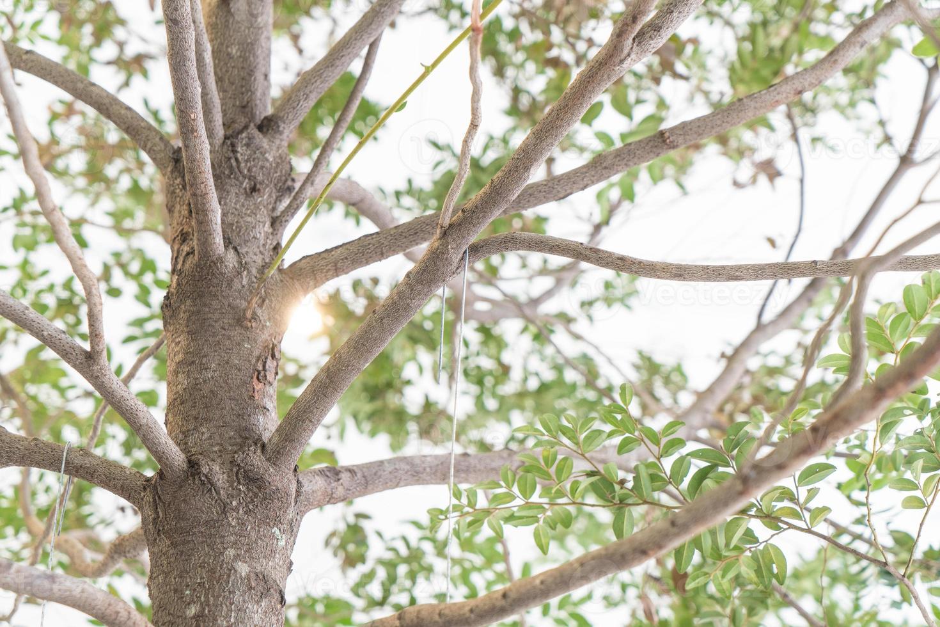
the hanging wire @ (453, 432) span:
0.45 m
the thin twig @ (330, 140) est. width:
0.02 m
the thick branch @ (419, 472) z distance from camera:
1.59 m
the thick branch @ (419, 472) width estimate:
0.04 m
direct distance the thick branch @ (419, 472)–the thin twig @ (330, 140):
0.50 m
